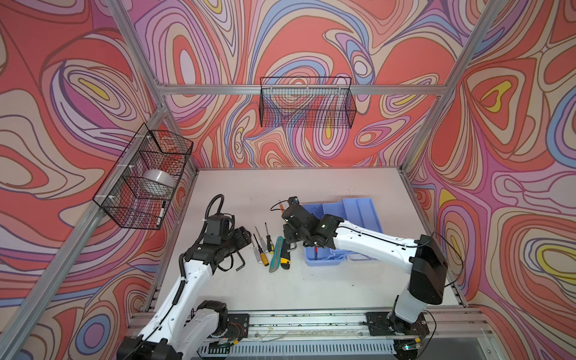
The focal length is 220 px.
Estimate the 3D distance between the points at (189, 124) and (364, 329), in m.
1.124
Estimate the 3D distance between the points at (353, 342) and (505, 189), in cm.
68.0
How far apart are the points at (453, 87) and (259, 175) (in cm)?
98.2
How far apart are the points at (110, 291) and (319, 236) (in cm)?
67.0
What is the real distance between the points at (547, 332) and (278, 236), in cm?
83.4
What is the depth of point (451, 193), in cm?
91.4
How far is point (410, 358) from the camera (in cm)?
69.2
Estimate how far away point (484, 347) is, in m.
0.712
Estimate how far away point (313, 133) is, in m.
1.125
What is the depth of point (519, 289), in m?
0.641
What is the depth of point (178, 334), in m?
0.434
